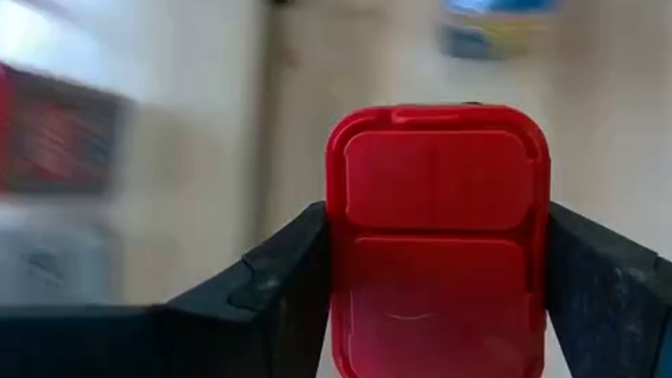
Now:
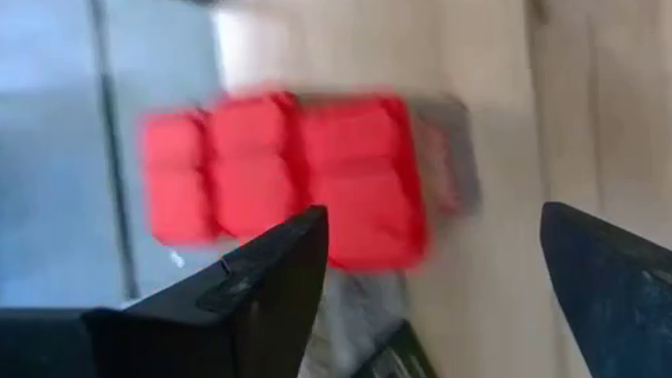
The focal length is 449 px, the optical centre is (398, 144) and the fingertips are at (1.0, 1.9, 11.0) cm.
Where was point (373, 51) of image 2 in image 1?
[124, 58]
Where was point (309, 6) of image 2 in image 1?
[83, 7]
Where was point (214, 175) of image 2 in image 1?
out of view
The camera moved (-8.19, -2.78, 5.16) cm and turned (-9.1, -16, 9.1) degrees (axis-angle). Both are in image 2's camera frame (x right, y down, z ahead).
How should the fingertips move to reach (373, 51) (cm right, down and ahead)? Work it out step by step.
Same point in image 1: (124, 58)
Lens distortion: small
With the camera's turn undone = (124, 58) rotated by (9.1, 16, -9.1) degrees = (254, 28)
Parallax in x = 254 - 373 = -119 px
Pixels from centre = 254 - 398 = -144 px
Depth = (focal length · move right - pixels from centre · move ahead) / parallax = (449 · (-8.19) - (-144) · 5.16) / (-119) = (-3677.31 - (-743.04)) / (-119) = -2934.27 / (-119) = 24.7 cm
Right of the camera = (x - centre x) · depth / focal length = (373 - 398) · 24.7 / 449 = -1.4 cm
Down from the camera = (y - centre y) · depth / focal length = (51 - 144) · 24.7 / 449 = -5.1 cm
Offset = (right, down, depth) - fingertips = (-1.4, -5.1, 24.7) - (1.0, 1.9, 11.0) = (-2.4, -7.0, 13.7) cm
If I closed now, would that point be between the fingertips? no
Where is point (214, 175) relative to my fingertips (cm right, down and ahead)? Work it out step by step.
Same point in image 1: out of view, so can't triangulate
Estimated depth ≈ 20.2 cm
Right of the camera = (x - centre x) · depth / focal length = (214 - 398) · 20.2 / 449 = -8.3 cm
Down from the camera = (y - centre y) · depth / focal length = (175 - 144) · 20.2 / 449 = 1.4 cm
Offset = (right, down, depth) - fingertips = (-8.3, 1.4, 20.2) - (1.0, 1.9, 11.0) = (-9.3, -0.5, 9.2) cm
If I closed now, would that point be between the fingertips? no
